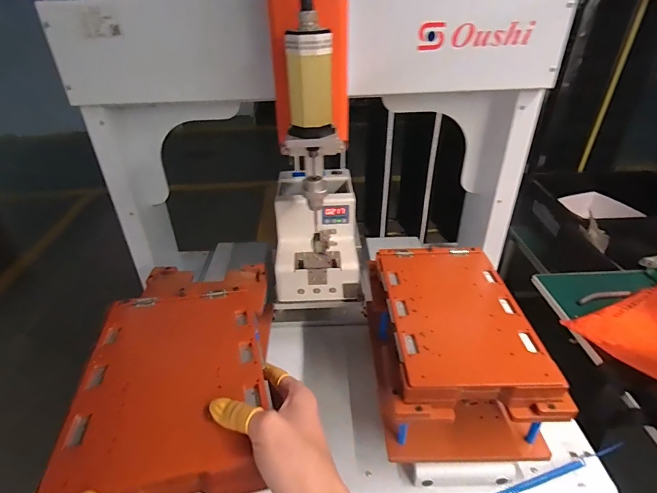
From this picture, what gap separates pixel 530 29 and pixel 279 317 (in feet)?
1.95

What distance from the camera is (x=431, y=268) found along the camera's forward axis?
575 mm

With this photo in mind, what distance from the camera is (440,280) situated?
1.810ft

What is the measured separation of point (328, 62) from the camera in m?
0.43

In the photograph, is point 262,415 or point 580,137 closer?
point 262,415

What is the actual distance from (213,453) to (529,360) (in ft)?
1.11

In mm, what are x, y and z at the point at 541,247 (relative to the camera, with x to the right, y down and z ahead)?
(752, 2, 1391)

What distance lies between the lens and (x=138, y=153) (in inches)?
25.19

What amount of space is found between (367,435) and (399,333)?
182 millimetres

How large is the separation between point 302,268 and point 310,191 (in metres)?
0.13

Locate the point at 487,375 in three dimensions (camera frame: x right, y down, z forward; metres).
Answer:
(0.169, 0.137, 0.423)

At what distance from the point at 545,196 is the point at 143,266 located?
1314 mm

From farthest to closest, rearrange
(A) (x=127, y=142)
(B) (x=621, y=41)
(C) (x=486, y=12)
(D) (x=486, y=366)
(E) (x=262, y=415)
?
(B) (x=621, y=41), (A) (x=127, y=142), (C) (x=486, y=12), (D) (x=486, y=366), (E) (x=262, y=415)

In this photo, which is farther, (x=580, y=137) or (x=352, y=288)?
(x=580, y=137)

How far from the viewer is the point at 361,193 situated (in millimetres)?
1939

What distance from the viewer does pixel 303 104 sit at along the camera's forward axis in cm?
44.5

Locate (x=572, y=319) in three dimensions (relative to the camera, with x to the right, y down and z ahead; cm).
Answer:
(41.7, 12.4, 68.1)

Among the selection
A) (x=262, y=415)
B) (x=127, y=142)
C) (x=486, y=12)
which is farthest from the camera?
(x=127, y=142)

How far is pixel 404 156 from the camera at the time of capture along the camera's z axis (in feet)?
5.84

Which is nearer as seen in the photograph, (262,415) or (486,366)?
(262,415)

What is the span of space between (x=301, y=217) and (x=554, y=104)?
118.9cm

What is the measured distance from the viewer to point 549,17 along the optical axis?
0.51 metres

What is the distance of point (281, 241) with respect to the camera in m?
0.63
